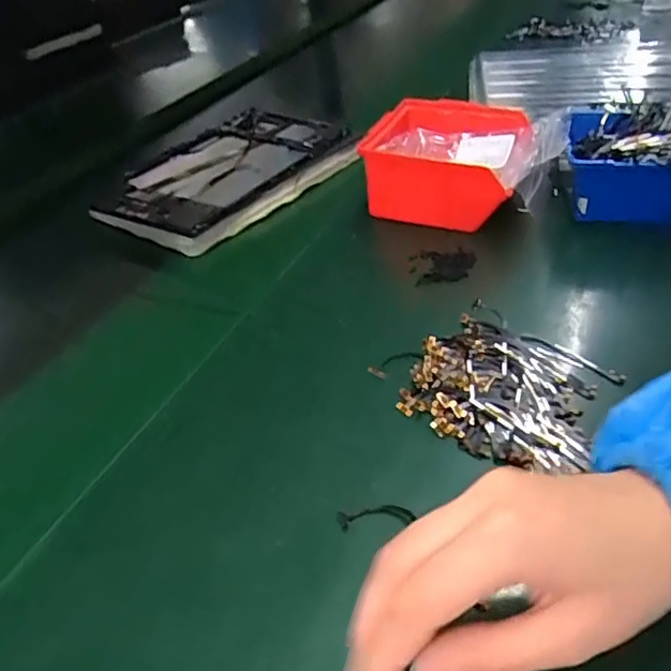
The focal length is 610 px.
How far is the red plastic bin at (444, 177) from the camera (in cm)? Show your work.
Opposite edges: (359, 140), (522, 140)
Physical span ≈ 15.1 cm
Span in pixels = 522 - 359 = 163 px
Depth = focal length * physical span / span in pixels = 610 * 15.1 / 163 = 56.5 cm
